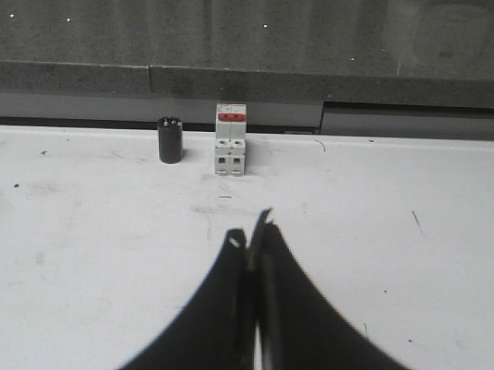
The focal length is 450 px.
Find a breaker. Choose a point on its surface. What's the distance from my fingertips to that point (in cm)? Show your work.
Where the fingertips would meet: at (258, 262), depth ≈ 11.7 cm
Breaker: at (232, 115), depth ≈ 51.9 cm
Forward = object depth − fingertip depth = 51.9 − 11.7 = 40.2 cm
Right of the fingertips ≈ -1.9 cm
Down from the fingertips ≈ -5.7 cm
Straight-line distance = √(forward² + right² + down²) = √(40.2² + (-1.9)² + (-5.7)²) = 40.6 cm
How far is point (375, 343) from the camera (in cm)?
36.9
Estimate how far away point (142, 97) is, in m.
0.595
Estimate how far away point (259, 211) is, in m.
0.492
